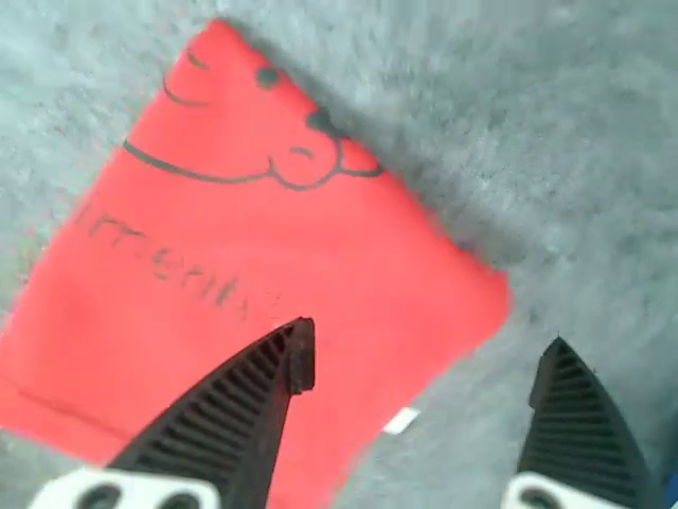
**Find the depth of the spot at (530, 111). Use metres. Digits only.**
0.177

**Find the depth of the spot at (659, 153). Use metres. Digits only.**
0.180

**Find the depth of the spot at (629, 464). Use metres. Digits only.**
0.079

**Find the depth of the spot at (469, 36). Use metres. Digits only.**
0.170

**Find the depth of the spot at (178, 328). Use metres. Digits only.**
0.208

